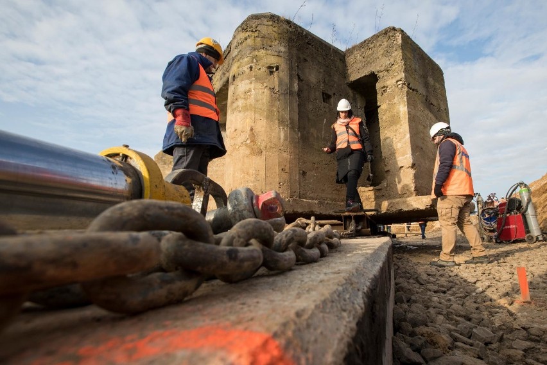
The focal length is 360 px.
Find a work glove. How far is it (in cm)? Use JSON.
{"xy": [183, 124], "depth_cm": 262.1}
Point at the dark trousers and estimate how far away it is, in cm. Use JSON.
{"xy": [191, 161], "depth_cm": 278.4}
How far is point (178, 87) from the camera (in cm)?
267.1
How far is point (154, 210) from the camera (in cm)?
98.4
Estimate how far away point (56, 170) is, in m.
1.33
